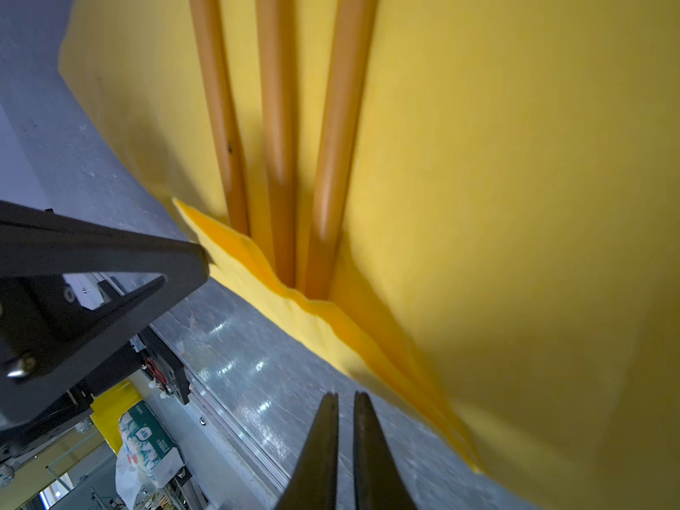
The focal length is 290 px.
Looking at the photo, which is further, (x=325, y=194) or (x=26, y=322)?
(x=26, y=322)

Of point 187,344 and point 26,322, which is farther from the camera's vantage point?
point 187,344

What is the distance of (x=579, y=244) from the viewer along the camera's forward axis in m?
0.048

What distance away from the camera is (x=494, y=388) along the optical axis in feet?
0.235

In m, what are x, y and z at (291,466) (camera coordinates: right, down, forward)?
(-0.034, 0.140, 0.208)

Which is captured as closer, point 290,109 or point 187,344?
point 290,109

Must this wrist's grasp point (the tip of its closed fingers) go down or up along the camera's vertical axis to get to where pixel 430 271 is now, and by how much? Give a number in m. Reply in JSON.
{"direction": "up", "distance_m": 0.044}

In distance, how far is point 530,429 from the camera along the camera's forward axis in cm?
7.0

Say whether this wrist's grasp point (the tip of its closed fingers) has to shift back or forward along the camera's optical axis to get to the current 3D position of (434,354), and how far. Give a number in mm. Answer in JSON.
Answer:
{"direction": "back", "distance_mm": 18}

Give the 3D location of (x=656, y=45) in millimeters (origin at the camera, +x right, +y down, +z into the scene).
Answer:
(40, -25, 34)

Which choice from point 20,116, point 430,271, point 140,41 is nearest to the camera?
point 430,271

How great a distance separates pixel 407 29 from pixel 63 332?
15.5 centimetres

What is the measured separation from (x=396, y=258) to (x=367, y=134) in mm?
29

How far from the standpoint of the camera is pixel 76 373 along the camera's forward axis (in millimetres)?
113

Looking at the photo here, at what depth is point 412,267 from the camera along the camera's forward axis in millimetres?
71

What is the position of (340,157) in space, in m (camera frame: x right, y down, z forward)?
(0.000, -0.021, 0.066)

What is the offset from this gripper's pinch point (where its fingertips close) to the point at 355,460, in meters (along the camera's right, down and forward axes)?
(0.003, 0.002, -0.022)

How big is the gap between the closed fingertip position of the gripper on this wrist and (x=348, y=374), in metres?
0.010

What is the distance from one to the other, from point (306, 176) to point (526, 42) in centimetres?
5.4

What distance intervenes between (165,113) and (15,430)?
327mm

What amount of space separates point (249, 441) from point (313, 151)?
258mm

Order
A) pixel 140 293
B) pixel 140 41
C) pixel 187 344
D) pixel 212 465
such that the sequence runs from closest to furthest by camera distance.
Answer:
pixel 140 41 → pixel 140 293 → pixel 187 344 → pixel 212 465

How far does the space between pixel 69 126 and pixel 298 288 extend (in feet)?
0.805

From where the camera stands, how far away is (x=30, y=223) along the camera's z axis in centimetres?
10.4

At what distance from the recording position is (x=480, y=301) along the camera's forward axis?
6.4 centimetres

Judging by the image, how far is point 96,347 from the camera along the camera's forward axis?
11.4cm

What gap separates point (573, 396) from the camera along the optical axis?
0.198 ft
